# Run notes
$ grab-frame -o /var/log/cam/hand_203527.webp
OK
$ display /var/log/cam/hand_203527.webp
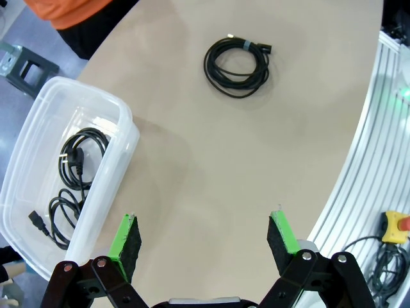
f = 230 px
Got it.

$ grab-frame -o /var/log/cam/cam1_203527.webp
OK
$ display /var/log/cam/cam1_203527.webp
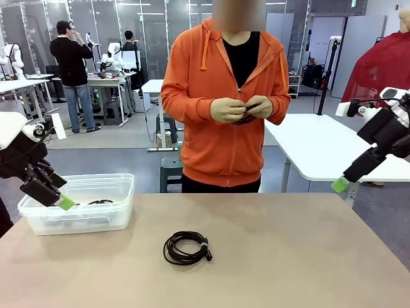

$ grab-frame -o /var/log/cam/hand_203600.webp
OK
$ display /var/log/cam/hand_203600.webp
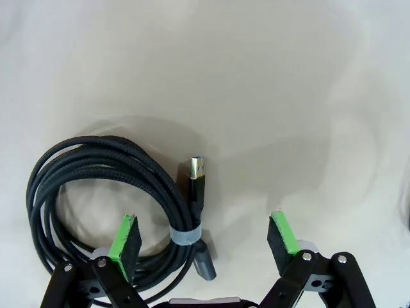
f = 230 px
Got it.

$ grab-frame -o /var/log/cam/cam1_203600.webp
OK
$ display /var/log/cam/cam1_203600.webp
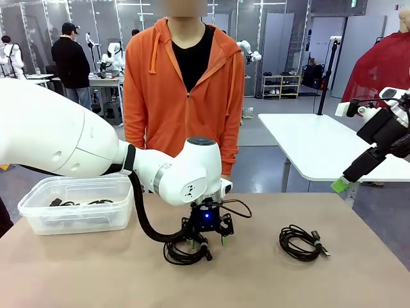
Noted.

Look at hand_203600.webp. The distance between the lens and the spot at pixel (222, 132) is 14.0 cm.
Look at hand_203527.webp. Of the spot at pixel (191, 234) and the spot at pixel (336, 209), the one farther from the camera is the spot at pixel (336, 209).
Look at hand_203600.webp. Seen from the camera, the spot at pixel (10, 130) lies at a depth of 12.7 cm.
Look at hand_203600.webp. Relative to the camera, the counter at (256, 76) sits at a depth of 13.1 cm.
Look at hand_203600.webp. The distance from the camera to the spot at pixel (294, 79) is 13.2 cm.
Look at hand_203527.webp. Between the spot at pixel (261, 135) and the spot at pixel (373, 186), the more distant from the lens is the spot at pixel (373, 186).
